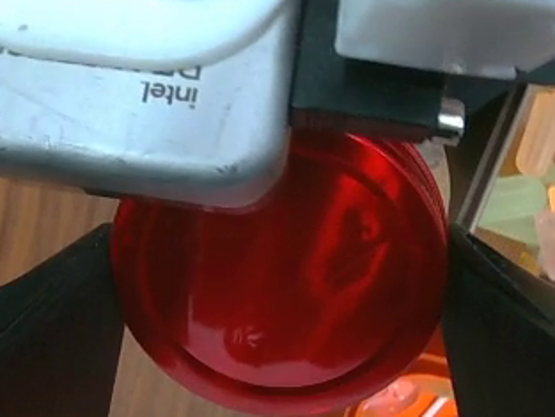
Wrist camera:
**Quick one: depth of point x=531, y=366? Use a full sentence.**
The camera depth at point x=531, y=366 is 3.6 inches.

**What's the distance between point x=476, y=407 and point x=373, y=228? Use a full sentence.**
From point x=476, y=407 to point x=373, y=228 it is 1.3 inches.

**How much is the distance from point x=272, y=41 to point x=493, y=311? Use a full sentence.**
Point x=493, y=311 lies at a distance from point x=272, y=41 of about 2.4 inches.

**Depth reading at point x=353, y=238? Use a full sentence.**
Point x=353, y=238 is at a depth of 4.8 inches.

